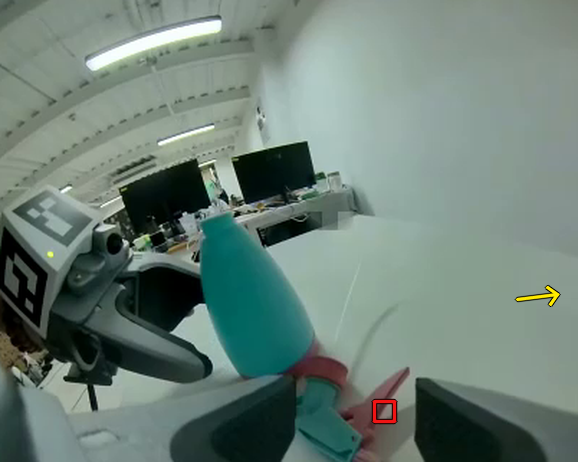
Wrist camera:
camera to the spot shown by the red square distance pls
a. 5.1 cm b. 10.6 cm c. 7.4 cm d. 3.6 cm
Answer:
b
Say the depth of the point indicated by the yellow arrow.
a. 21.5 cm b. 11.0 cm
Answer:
b
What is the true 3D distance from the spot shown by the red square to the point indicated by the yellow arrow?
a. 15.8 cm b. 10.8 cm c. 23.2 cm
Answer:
c
